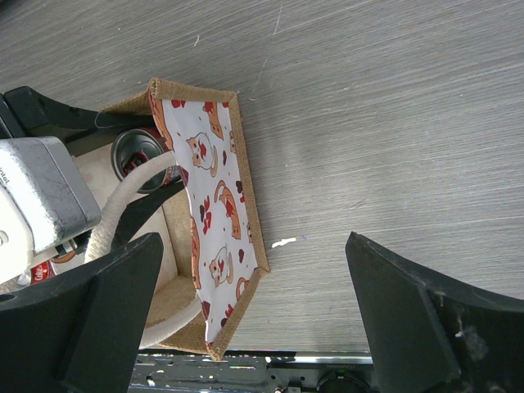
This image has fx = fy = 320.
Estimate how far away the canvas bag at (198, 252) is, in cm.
24.3
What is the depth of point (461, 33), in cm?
28.1
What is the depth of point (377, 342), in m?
0.113
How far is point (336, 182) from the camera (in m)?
0.348
